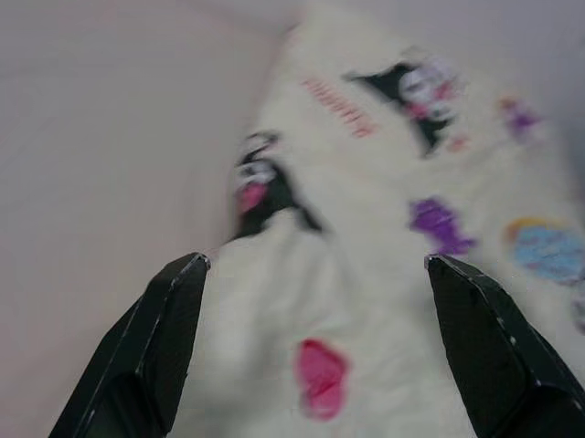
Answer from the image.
the point at (386,308) depth estimate: 41.3 cm
the point at (442,137) depth estimate: 68.0 cm
the point at (155,201) depth estimate: 46.7 cm
